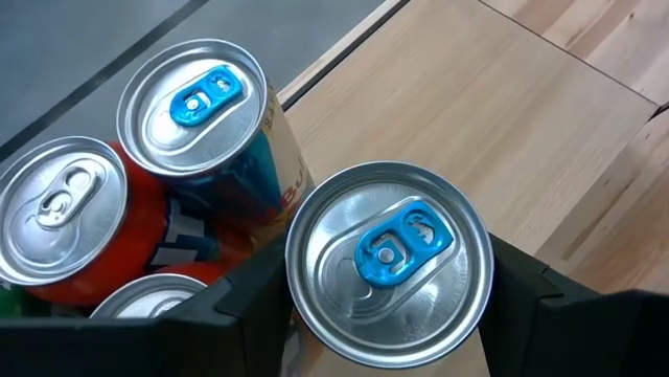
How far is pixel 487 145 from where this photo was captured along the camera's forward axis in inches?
9.36

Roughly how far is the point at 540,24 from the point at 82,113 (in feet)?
5.275

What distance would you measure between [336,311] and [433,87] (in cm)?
22.1

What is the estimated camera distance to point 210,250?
141 mm

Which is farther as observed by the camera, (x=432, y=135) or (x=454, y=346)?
(x=432, y=135)

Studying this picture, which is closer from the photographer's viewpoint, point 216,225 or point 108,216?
point 108,216

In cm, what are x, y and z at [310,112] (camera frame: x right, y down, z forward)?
(-2.0, -6.0, 25.8)

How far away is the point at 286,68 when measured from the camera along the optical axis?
4.532ft

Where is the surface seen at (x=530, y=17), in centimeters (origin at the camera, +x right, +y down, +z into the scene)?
(18.8, -16.8, 32.4)

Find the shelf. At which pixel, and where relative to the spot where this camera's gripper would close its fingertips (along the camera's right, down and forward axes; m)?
(491, 115), offset (0.102, -0.074, 0.135)

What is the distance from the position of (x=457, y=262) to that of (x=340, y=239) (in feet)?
0.093

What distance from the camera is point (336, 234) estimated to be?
84mm

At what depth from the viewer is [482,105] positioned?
0.813ft

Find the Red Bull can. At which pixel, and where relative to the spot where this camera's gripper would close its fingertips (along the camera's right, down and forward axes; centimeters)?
(387,251), offset (0.2, -0.5, -2.9)

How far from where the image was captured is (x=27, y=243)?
0.107 meters

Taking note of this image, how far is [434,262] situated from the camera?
0.261 ft

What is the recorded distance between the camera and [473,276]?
7.8 centimetres

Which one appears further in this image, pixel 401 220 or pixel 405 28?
pixel 405 28

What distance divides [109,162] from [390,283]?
0.339ft
